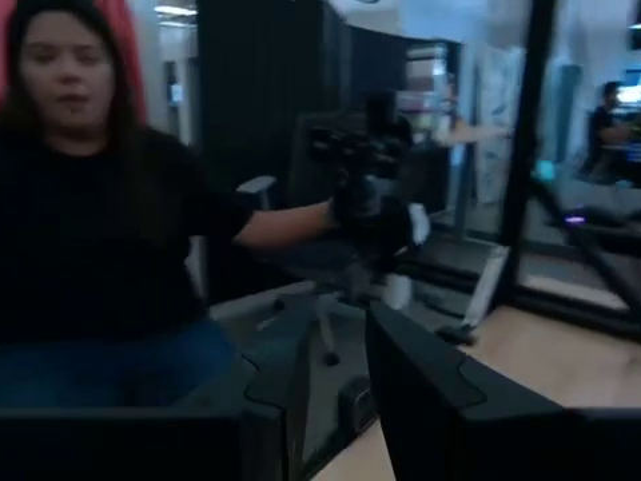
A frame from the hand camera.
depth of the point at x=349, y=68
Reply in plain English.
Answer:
Looks like 2865 millimetres.
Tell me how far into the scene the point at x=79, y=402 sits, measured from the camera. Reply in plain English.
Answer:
639 millimetres.
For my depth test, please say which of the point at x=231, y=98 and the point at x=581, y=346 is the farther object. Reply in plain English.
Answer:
My answer is the point at x=231, y=98.
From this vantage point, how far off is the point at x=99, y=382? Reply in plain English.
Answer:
Its depth is about 675 millimetres.
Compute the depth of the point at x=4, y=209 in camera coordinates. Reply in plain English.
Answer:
Roughly 605 millimetres.
